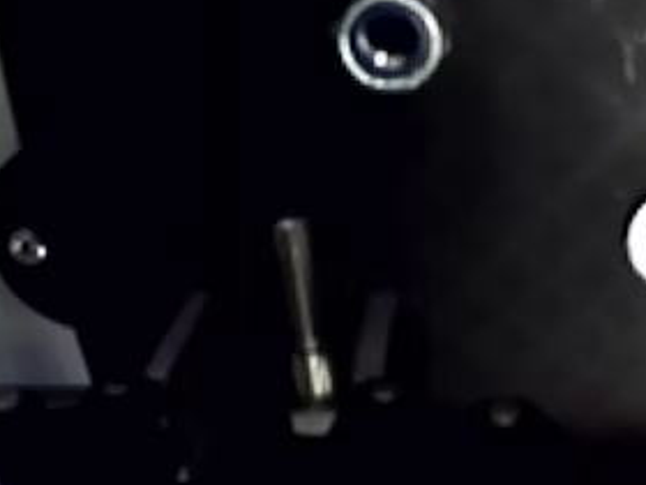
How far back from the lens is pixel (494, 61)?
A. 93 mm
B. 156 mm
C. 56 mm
B
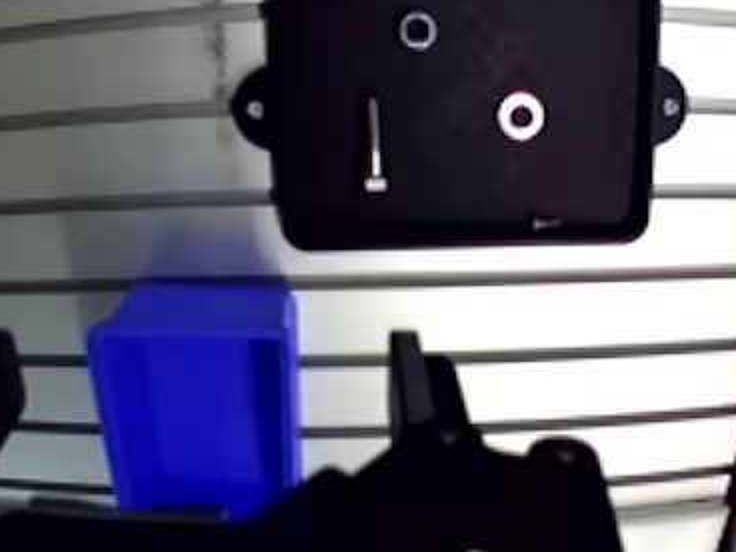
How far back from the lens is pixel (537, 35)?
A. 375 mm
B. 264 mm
A
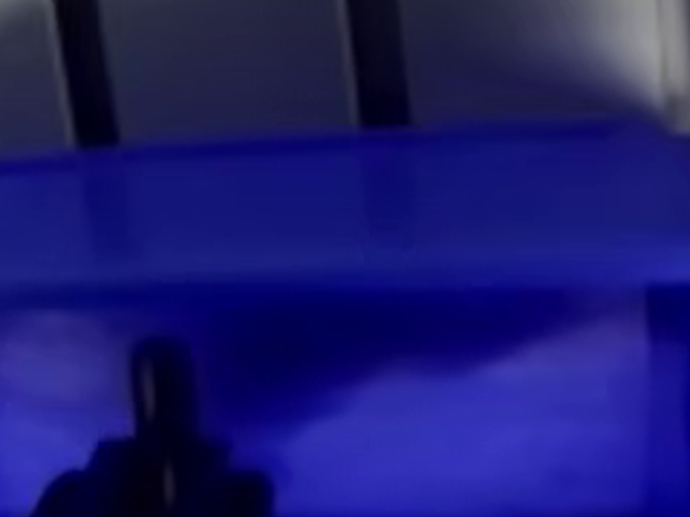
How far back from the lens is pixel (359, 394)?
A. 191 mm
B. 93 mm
A
